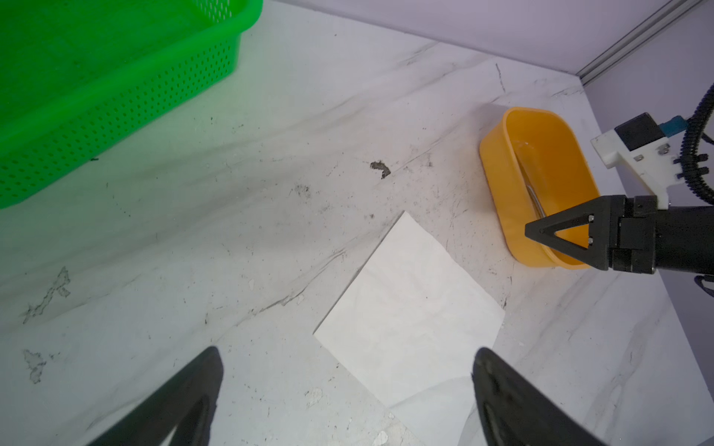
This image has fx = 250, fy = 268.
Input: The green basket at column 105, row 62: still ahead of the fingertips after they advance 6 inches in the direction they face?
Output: yes
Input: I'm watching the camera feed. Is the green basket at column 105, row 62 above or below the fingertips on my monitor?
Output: above
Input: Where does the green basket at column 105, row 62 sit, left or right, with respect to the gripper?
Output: left
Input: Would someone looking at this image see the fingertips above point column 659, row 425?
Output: yes
